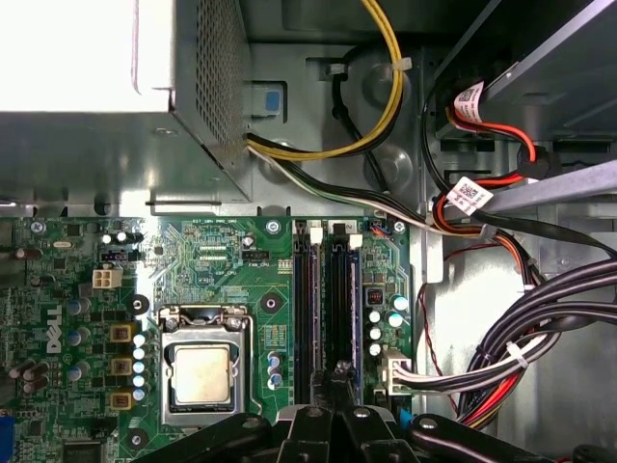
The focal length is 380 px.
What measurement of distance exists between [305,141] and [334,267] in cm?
8.1

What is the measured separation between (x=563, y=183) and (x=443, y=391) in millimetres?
110

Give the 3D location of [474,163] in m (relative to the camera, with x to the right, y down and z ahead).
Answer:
(0.102, -0.045, 0.231)

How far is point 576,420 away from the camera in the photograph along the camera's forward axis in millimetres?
241

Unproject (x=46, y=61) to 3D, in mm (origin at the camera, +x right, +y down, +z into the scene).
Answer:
(-53, -36, 78)

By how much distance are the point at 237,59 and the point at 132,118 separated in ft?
0.350

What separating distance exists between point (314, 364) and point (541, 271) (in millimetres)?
123

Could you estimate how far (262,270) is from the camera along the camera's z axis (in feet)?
0.720

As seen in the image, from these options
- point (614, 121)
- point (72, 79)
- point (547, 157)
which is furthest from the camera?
point (614, 121)

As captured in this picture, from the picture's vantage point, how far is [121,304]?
0.215 m

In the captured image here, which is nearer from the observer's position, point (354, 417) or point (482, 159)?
point (354, 417)

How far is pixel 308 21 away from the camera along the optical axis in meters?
0.214

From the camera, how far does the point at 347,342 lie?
0.681ft

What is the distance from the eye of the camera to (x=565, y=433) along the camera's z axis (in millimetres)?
240

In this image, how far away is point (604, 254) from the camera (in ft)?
0.556

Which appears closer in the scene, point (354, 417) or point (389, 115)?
point (354, 417)

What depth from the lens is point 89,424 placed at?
212mm

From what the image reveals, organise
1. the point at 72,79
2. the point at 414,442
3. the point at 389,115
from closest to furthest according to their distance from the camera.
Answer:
the point at 72,79 → the point at 414,442 → the point at 389,115

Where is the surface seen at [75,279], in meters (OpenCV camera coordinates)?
(-0.131, 0.024, 0.215)

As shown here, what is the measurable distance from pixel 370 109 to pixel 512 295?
148 mm

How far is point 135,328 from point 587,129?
277mm

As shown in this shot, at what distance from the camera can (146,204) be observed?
222 millimetres

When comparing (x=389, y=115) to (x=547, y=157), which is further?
(x=389, y=115)
